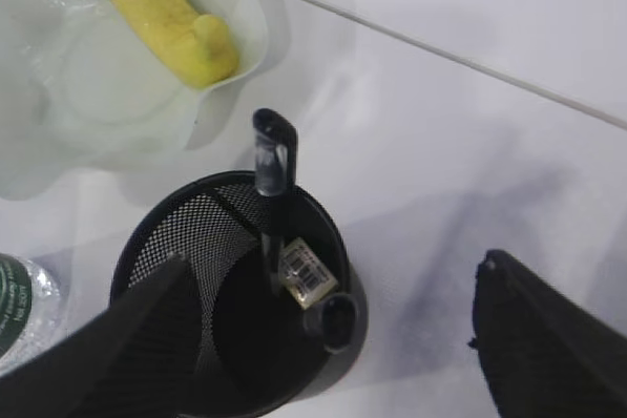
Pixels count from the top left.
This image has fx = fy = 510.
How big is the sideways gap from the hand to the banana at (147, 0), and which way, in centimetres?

10.9 centimetres left

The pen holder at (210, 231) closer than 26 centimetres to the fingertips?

Yes

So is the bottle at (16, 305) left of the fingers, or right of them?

Left

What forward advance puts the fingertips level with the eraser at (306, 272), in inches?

4.5 inches

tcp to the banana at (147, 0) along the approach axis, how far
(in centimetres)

23.2 centimetres

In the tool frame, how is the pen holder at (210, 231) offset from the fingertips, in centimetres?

5.2 centimetres left, 5.0 centimetres down and 9.5 centimetres forward

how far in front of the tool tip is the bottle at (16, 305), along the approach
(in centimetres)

10.2 centimetres

